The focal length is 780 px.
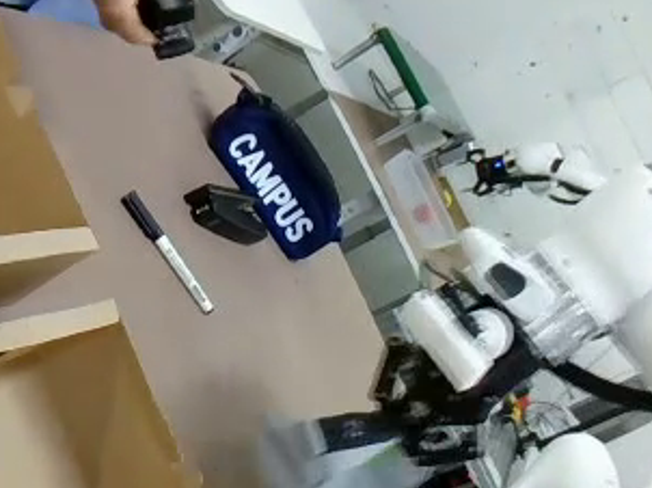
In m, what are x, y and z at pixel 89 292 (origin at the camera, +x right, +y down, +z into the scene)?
(-0.184, 0.036, 0.591)

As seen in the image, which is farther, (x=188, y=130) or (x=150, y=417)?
(x=188, y=130)

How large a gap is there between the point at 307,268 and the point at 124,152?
36.0cm

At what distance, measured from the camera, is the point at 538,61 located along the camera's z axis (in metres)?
3.451

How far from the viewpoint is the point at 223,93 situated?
1.059 m

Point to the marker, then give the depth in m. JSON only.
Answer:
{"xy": [167, 253], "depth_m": 0.717}

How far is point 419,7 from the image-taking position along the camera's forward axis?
3.574 meters

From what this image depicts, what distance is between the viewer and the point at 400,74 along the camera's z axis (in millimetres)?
2244

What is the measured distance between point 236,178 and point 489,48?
110.69 inches

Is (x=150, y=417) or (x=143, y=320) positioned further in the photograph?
(x=143, y=320)

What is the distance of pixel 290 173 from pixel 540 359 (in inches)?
19.15

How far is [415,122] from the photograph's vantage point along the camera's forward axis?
2.525 metres

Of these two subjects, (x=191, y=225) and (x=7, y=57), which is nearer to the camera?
(x=7, y=57)

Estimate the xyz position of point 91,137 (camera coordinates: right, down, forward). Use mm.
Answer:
(-214, -103, 702)

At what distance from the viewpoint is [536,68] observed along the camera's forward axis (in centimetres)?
345.7

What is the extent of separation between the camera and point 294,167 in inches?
39.68

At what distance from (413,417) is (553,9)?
3190 mm

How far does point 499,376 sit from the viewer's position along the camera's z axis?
61.0 centimetres
